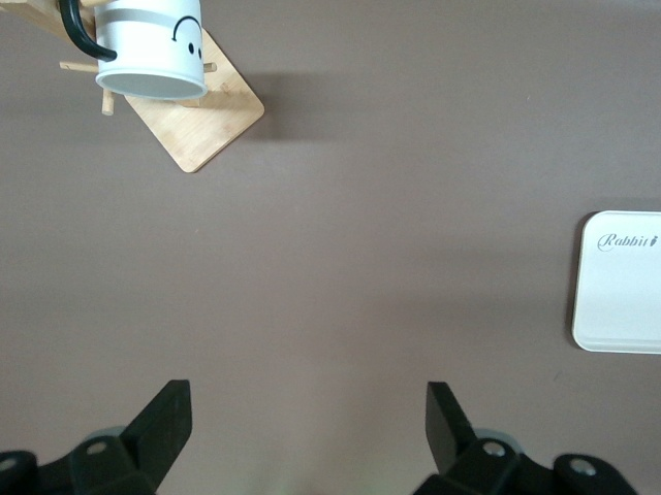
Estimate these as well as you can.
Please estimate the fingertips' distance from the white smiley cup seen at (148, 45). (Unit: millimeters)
Looks like 319 millimeters.
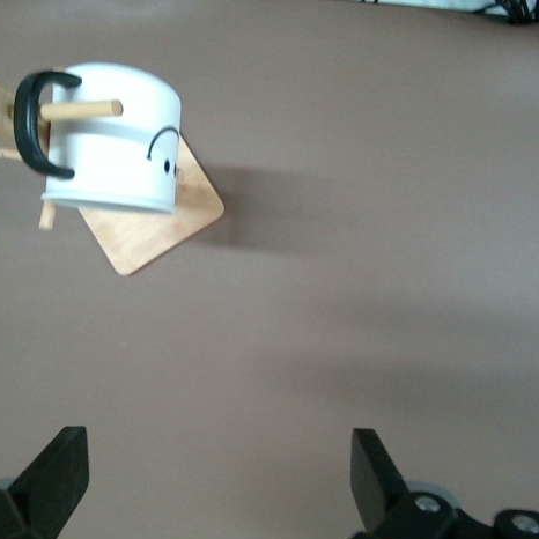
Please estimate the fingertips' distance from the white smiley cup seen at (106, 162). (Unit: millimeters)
Looks like 199 millimeters.
